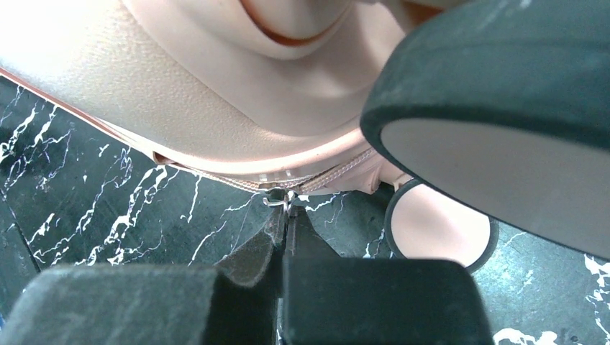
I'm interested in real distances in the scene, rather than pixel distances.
* **the point at (24, 167) → the point at (42, 99) length:** 8.3 cm.
* **the point at (167, 223) range from camera:** 27.3 cm.
* **shallower of the point at (168, 205) and the point at (534, 306):** The point at (534, 306).
* **the point at (136, 155) observed depth:** 29.9 cm.
* **the point at (42, 99) z distance from camera:** 36.4 cm.
* **dist the point at (136, 155) to the point at (168, 205):** 6.6 cm.
